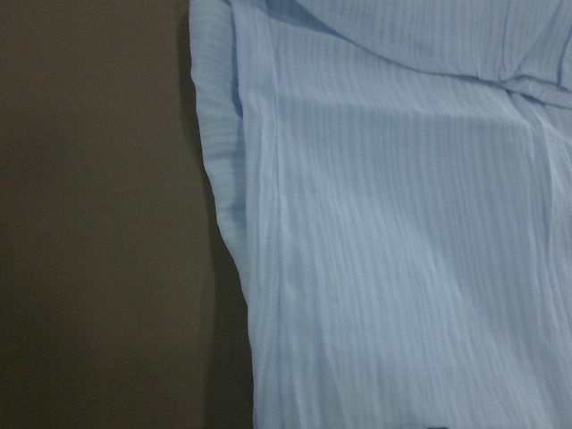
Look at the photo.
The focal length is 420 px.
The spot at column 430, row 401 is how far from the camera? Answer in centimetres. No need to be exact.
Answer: 18cm
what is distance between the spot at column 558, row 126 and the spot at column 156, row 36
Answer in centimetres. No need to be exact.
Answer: 23cm
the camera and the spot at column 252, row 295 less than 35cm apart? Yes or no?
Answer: yes
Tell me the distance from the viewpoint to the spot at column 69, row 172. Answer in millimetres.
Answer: 186mm
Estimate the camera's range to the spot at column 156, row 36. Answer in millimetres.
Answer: 213mm
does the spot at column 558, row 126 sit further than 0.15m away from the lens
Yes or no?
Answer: yes
